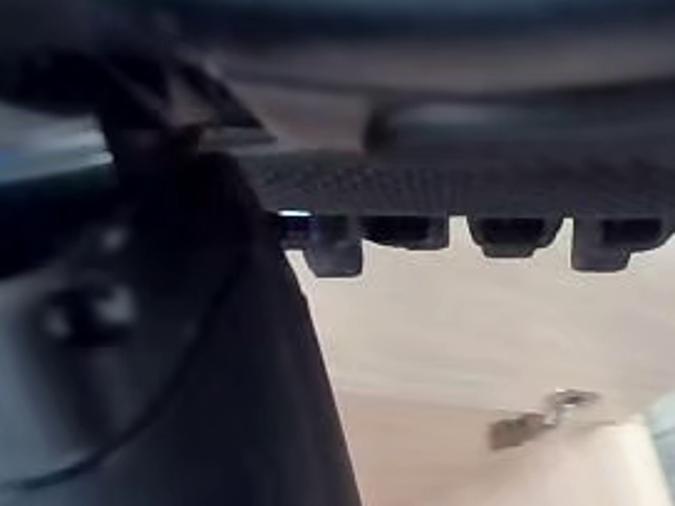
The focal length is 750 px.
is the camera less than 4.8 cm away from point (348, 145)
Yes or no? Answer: no
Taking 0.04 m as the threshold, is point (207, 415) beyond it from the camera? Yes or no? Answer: yes
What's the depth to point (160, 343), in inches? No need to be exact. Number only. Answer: 2
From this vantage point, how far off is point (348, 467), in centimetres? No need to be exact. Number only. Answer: 8
